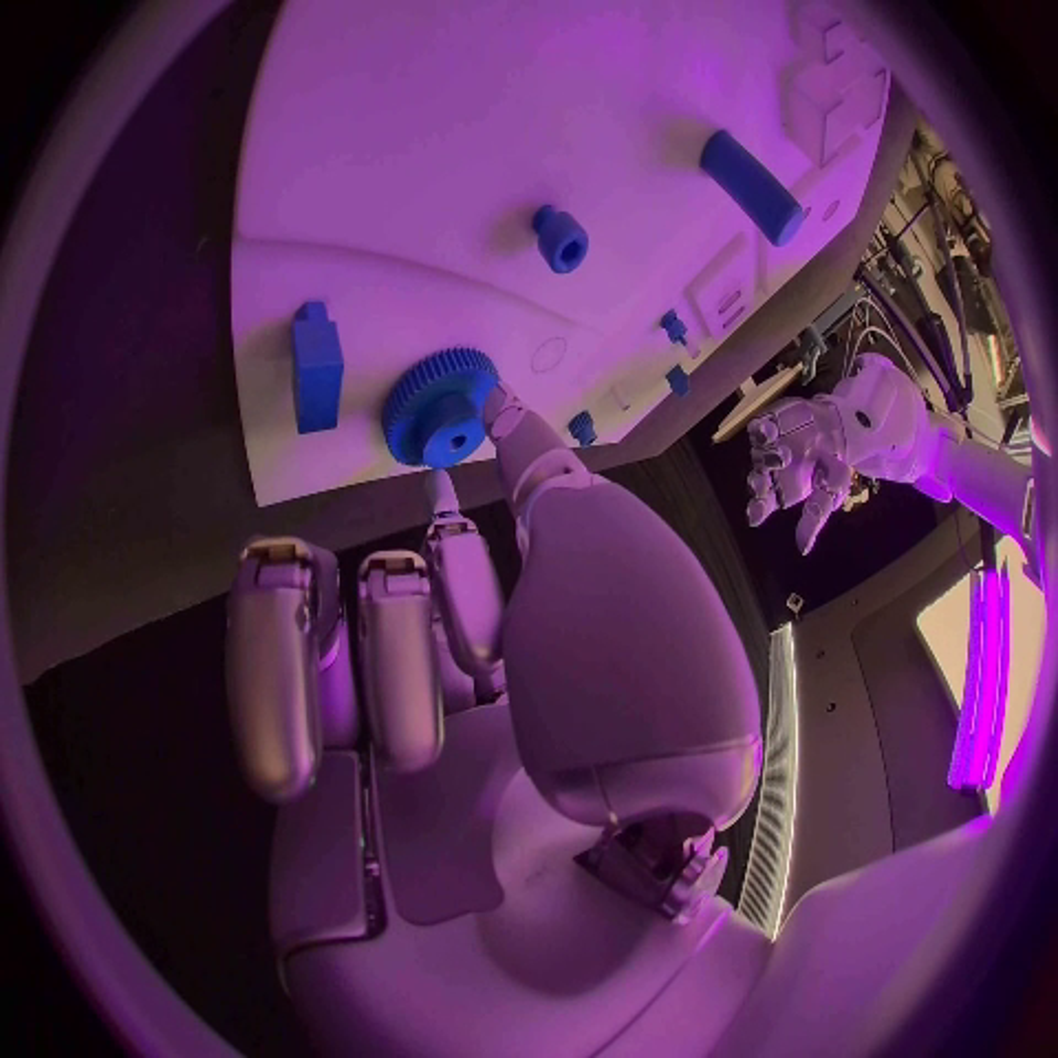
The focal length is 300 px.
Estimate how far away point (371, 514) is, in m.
0.20
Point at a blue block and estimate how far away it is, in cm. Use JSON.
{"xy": [316, 364], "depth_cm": 5.8}
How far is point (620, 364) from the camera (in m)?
0.20
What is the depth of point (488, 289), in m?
0.10
